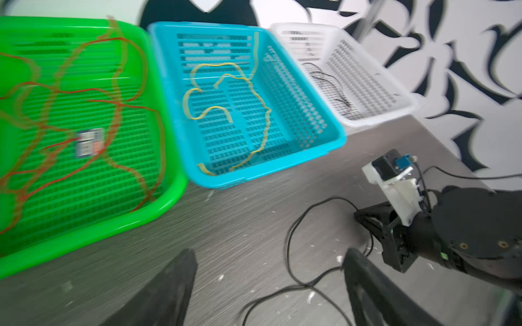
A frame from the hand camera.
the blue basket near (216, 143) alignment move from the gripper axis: left by 9.7 cm, down by 5.1 cm
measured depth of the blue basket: 35.7 cm
